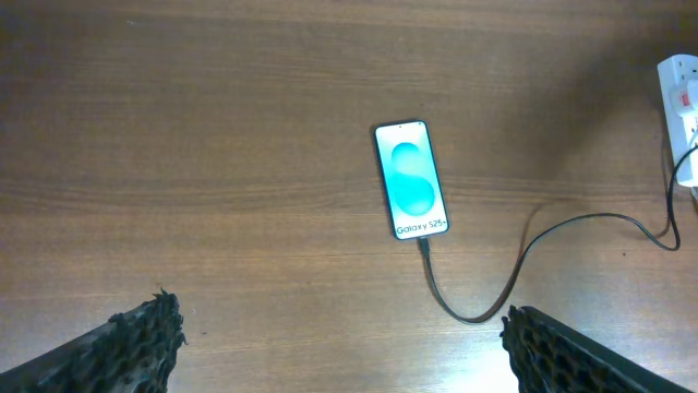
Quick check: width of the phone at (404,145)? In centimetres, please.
7.7 cm

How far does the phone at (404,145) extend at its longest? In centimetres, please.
16.1 cm

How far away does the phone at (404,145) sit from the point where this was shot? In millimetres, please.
492 mm

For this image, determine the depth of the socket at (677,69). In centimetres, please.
55.0 cm

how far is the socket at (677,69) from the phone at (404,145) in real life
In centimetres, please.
46.1 cm

